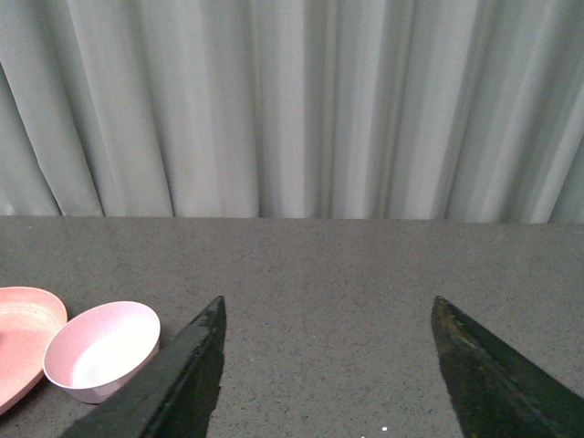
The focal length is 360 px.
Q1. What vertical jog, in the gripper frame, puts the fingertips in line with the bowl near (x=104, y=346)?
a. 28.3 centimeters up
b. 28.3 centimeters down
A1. b. 28.3 centimeters down

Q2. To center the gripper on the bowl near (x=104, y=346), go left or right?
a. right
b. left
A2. b. left

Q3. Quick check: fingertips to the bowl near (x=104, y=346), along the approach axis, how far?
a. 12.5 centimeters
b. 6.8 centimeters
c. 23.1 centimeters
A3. c. 23.1 centimeters

